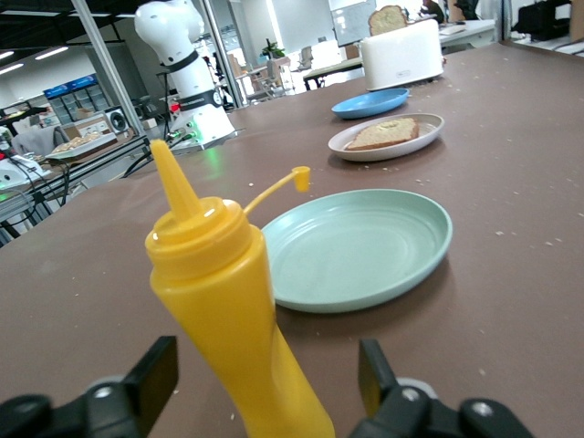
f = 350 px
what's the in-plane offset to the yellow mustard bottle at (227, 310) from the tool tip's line left 0.013 m / up 0.031 m
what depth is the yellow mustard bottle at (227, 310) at about 0.127 m
